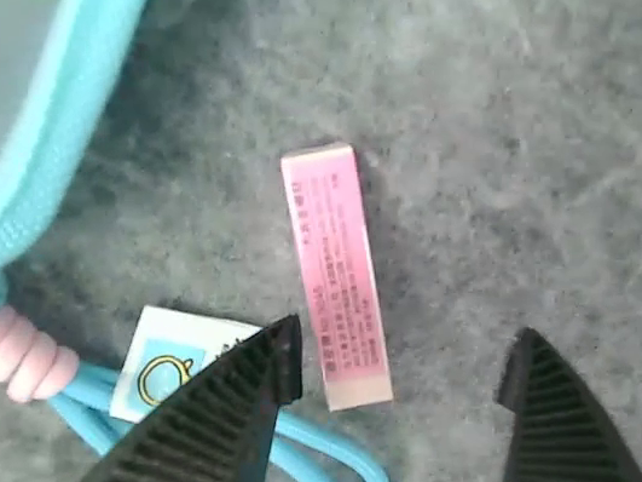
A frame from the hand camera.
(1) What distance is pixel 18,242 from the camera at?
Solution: Somewhere near 10.0 cm.
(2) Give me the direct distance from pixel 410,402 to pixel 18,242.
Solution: I'd say 9.8 cm.
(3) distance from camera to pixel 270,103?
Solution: 12.5 cm or so.
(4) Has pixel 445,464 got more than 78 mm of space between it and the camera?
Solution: yes
